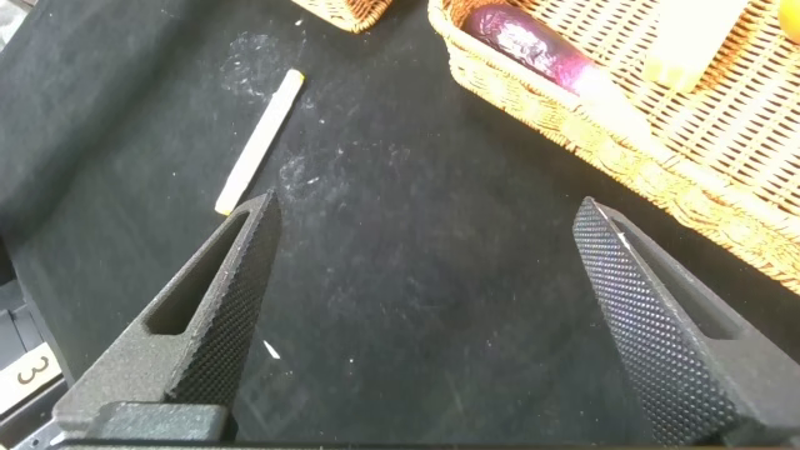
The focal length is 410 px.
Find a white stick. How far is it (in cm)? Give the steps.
Location: (279, 106)
Edge pixels: (220, 213), (298, 72)
Apparent span = √((298 - 220)² + (213 - 72)²) = 161 px
True span ≈ 15.6 cm
Distance = focal length · true span / apparent span = 410 · 15.6 / 161 = 39.7 cm
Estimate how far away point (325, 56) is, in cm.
39.5
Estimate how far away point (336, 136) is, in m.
0.368
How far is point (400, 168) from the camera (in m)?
0.338
